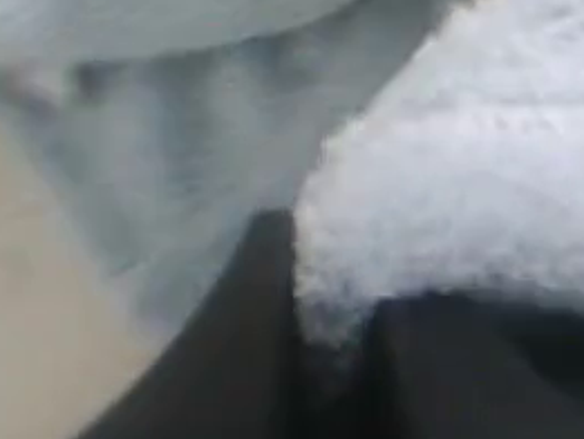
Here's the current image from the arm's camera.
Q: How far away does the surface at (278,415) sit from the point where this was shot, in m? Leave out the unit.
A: 0.081
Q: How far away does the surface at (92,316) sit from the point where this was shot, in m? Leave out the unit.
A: 0.286
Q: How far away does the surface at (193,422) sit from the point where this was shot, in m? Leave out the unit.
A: 0.077
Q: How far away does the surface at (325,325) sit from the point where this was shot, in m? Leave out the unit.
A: 0.103
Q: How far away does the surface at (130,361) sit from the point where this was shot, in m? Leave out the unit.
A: 0.281
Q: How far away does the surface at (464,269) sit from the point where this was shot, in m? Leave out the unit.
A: 0.109
